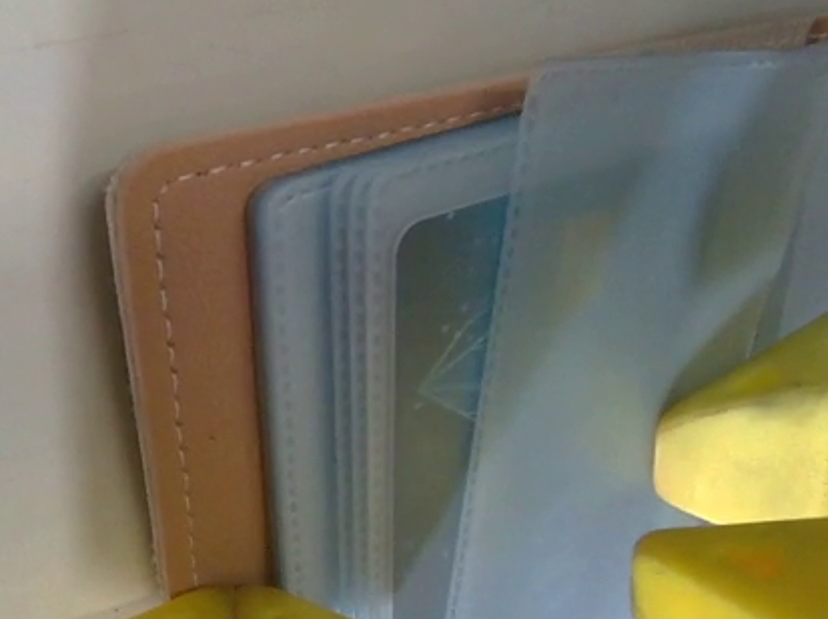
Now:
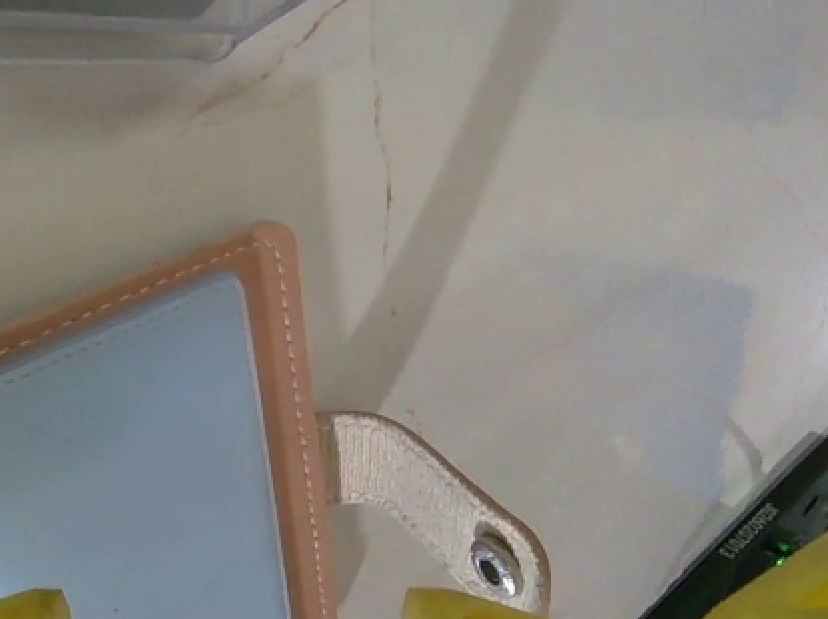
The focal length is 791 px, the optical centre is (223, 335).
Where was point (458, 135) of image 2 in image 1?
out of view
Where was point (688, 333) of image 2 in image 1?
out of view
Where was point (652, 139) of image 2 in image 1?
out of view
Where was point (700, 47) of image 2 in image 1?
out of view
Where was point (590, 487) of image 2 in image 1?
out of view
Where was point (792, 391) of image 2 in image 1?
out of view
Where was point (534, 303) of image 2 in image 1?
out of view
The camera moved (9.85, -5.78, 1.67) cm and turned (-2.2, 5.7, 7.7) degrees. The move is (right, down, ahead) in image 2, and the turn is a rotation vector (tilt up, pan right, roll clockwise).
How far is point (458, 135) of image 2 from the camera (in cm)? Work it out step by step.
Same point in image 1: out of view, so can't triangulate
Depth by eye ~ 14.7 cm
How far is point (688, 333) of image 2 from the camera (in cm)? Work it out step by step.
Same point in image 1: out of view, so can't triangulate
Depth by eye ~ 24.0 cm
